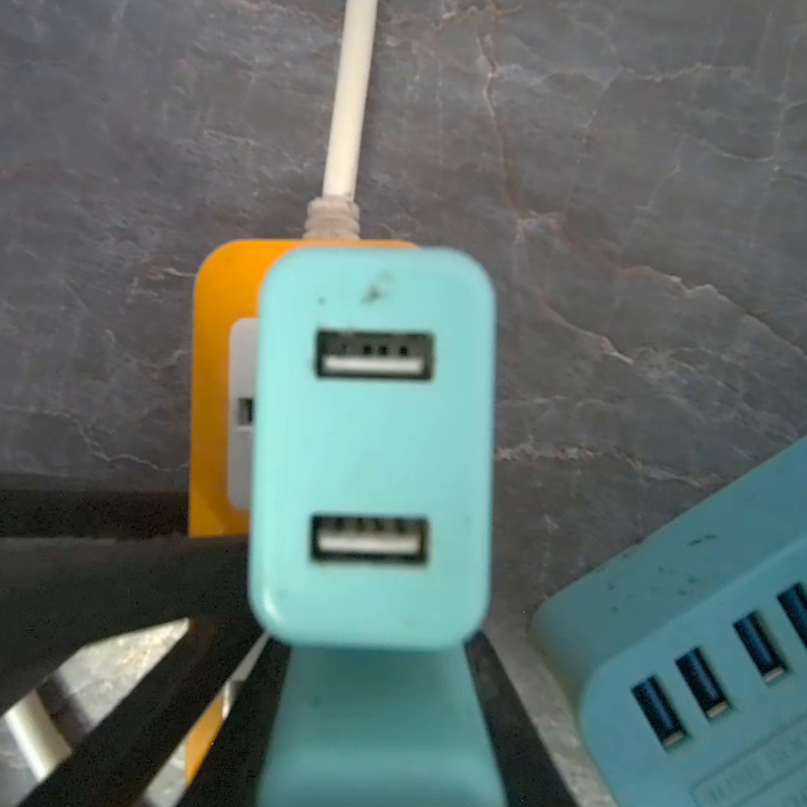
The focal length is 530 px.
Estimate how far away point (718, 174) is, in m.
0.131
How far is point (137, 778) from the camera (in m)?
0.077
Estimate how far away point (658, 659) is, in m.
0.098
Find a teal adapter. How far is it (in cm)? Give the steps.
Pixel: (369, 446)
Edge pixels: (254, 445), (492, 451)
Span in pixels = √((492 − 254)² + (451 − 445)²) = 238 px
Physical span ≈ 2.5 cm
Depth = focal length × physical span ÷ span in pixels = 530 × 2.5 ÷ 238 = 5.6 cm
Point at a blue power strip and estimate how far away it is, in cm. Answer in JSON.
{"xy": [756, 644], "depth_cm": 10.0}
